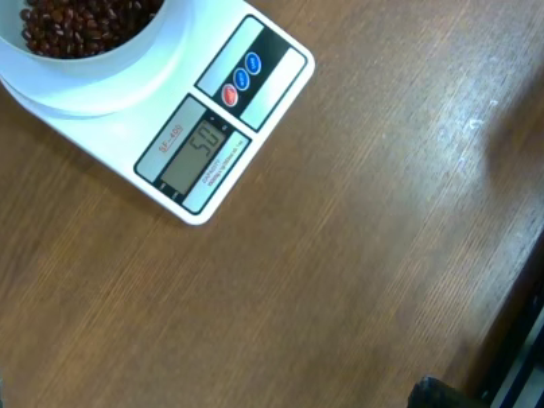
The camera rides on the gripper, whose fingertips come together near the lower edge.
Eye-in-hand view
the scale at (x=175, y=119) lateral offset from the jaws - Left by 2.4 cm.
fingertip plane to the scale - 24.0 cm.
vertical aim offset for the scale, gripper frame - Up by 1.6 cm.
